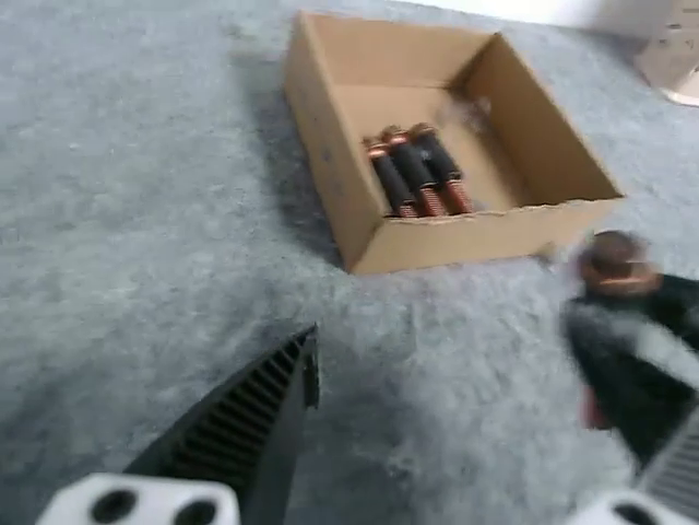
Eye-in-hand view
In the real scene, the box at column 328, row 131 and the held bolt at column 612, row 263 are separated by 7 inches, point to point.
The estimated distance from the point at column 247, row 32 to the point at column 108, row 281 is 9 inches.
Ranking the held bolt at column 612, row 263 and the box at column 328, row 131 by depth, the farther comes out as the box.
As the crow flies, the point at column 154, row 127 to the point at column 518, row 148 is 9 inches.
